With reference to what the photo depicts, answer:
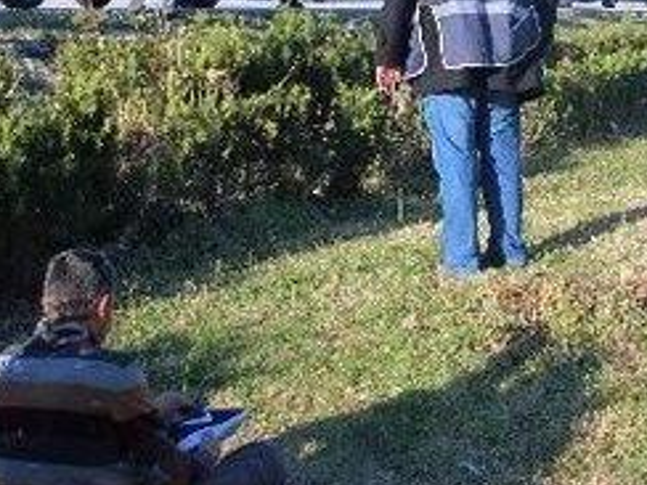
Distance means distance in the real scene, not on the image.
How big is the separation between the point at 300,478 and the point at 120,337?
1712mm

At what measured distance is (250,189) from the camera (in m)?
9.30

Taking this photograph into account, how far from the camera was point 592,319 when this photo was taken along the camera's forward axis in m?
6.01

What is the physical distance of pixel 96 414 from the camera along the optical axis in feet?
13.6

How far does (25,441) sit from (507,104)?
320cm

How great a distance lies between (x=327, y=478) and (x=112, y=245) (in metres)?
3.27

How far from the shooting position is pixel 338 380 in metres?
5.90

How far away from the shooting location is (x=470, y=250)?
22.4ft

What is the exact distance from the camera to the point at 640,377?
18.3ft

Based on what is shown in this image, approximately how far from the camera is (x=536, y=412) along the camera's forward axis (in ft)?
18.0

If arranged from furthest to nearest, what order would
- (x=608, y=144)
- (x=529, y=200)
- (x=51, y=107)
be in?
1. (x=608, y=144)
2. (x=529, y=200)
3. (x=51, y=107)

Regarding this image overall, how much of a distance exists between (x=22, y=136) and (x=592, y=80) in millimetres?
6922

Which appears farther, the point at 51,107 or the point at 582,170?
the point at 582,170

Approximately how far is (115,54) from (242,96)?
0.82m

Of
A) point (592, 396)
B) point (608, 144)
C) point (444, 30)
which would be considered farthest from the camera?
point (608, 144)

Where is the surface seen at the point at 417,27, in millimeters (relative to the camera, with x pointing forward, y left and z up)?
(6695, -399, 912)

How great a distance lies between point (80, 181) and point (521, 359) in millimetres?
2850

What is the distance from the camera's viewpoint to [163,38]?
30.7ft

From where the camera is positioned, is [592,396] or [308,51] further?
[308,51]

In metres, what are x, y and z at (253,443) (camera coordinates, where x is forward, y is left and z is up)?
(4.89, 0.21, -0.61)

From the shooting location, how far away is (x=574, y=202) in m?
9.29

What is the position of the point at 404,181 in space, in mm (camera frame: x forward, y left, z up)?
(10578, -541, 408)
